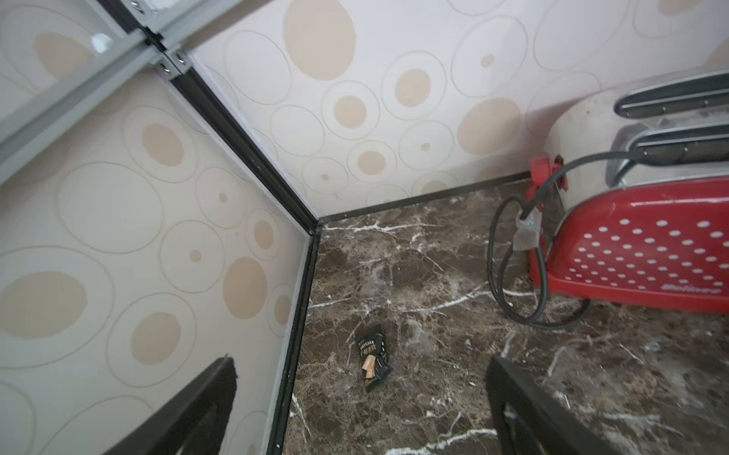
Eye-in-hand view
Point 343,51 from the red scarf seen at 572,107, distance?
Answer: I can't spot any red scarf.
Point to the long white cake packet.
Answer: I can't see the long white cake packet here.
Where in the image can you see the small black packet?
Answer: 372,357
